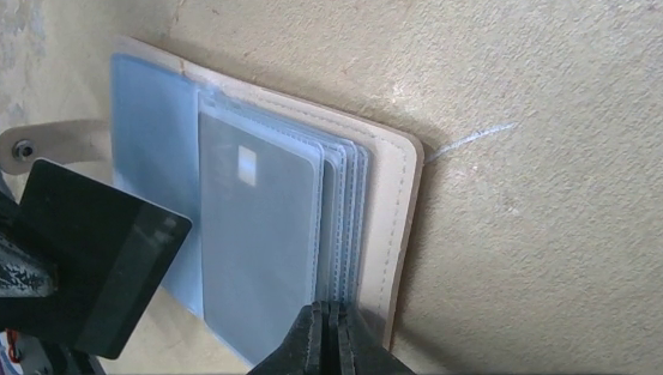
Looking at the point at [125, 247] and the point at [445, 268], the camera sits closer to the point at [445, 268].
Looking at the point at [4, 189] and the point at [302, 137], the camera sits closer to the point at [302, 137].
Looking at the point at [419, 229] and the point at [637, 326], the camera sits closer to the point at [637, 326].
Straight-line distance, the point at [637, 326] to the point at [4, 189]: 418mm.
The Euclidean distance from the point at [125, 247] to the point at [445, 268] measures 119mm.
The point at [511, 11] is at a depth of 113mm.
